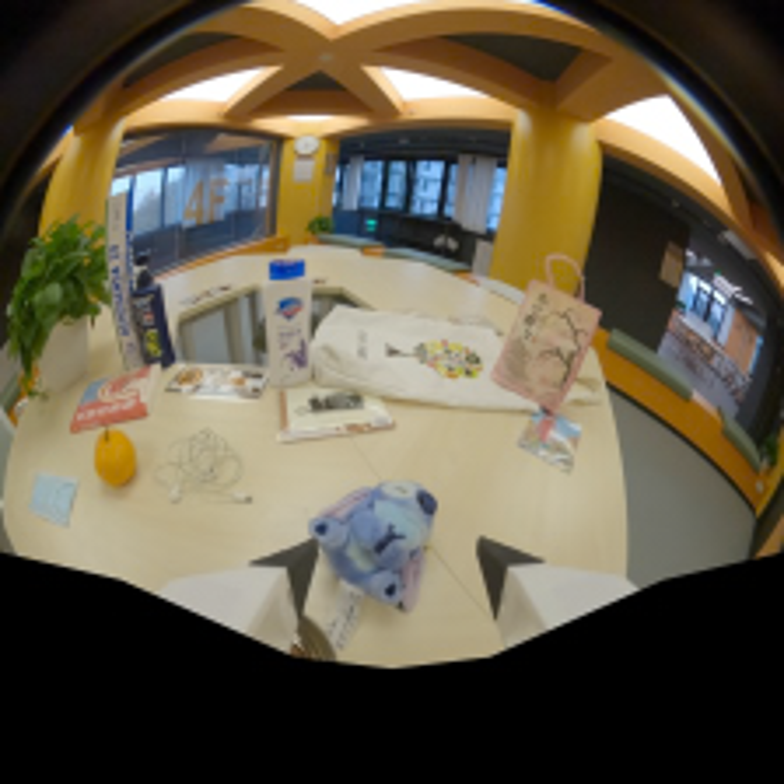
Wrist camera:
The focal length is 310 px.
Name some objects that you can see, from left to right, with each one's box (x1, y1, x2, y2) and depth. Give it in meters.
dark blue bottle: [133, 252, 175, 368], 0.401 m
white earphone cable: [154, 427, 252, 504], 0.332 m
white body wash bottle: [262, 259, 312, 388], 0.401 m
white notebook: [276, 385, 396, 441], 0.435 m
blue plush toy: [308, 480, 438, 609], 0.221 m
green potted plant: [308, 214, 332, 238], 3.990 m
white canvas tote bag: [312, 304, 602, 410], 0.597 m
pink paper gift bag: [490, 256, 602, 413], 0.494 m

